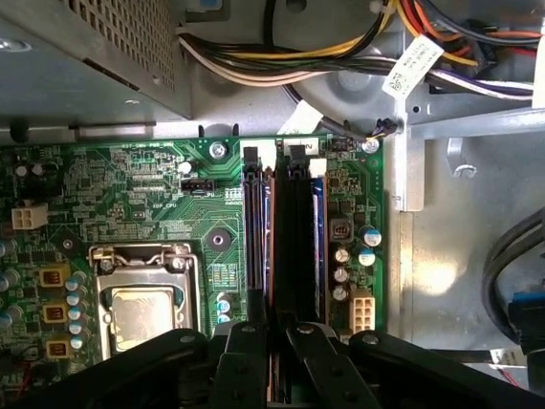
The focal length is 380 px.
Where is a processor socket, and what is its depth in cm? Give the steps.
Position in the image: (146, 283)
Edges: (98, 302), (198, 290)
Apparent size = √((198 − 98)² + (302 − 290)²) = 101 px
Real size ≈ 5.0 cm
Distance from the camera = focal length × real size ÷ apparent size = 380 × 5.0 ÷ 101 = 18.8 cm
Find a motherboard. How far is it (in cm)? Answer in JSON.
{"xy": [78, 250], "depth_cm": 18.7}
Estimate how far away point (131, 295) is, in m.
0.183
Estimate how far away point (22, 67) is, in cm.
6.5
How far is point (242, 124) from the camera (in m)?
0.188
